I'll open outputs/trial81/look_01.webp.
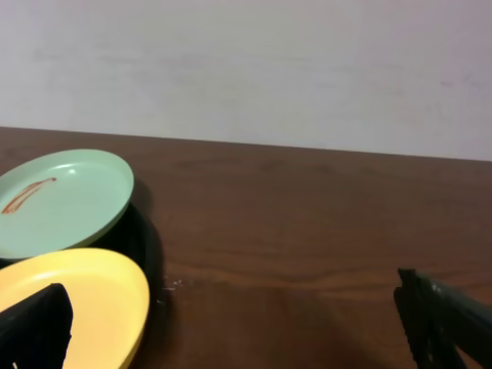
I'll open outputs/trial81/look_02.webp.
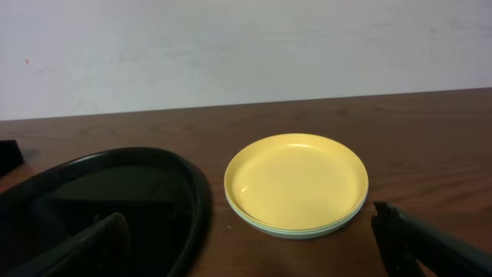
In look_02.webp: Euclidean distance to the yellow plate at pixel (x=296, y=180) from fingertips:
27.2 cm
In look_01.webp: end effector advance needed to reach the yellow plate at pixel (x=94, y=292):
15.2 cm
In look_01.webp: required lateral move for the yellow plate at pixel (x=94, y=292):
left
